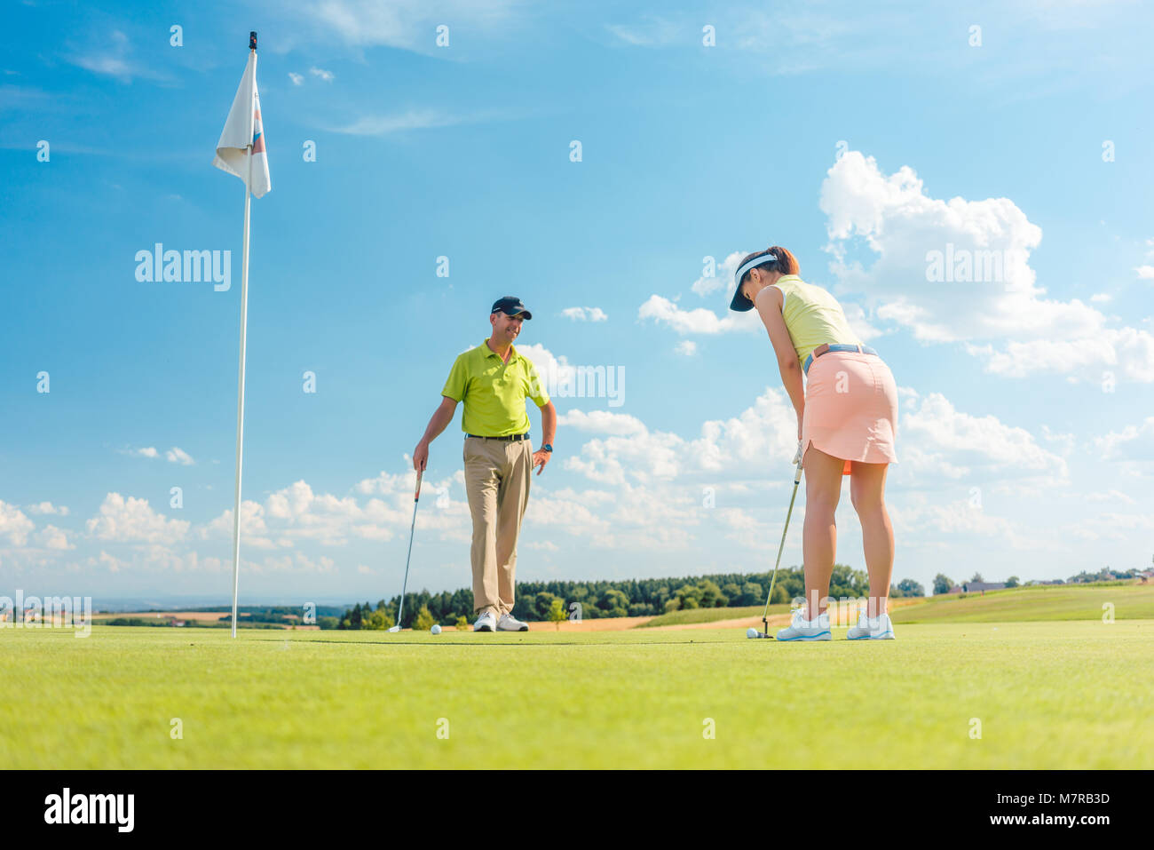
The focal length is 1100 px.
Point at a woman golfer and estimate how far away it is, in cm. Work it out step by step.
Pixel: (830, 430)
Opposite edges: (785, 250), (868, 638)
Size in pixels = √((868 − 785)² + (638 − 250)²) = 397 px
Physical size ≈ 146.1 cm
Depth = focal length × physical size / size in pixels = 1100 × 146.1 / 397 = 404.8 cm
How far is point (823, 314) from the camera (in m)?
4.178
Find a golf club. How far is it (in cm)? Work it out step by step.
Pixel: (779, 551)
Opposite edges: (761, 637), (800, 445)
Size in pixels = √((800 − 761)² + (637 − 445)²) = 196 px
Physical size ≈ 77.9 cm
Depth = focal length × physical size / size in pixels = 1100 × 77.9 / 196 = 437.2 cm
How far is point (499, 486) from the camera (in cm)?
567.2
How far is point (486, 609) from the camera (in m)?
5.363
